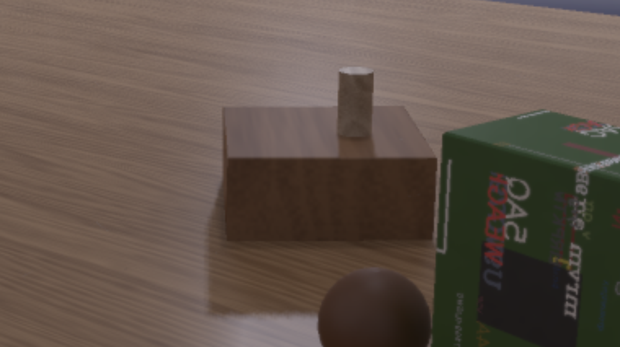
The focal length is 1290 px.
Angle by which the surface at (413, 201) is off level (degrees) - 90 deg
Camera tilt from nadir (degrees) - 73 deg
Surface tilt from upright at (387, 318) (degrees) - 29 deg
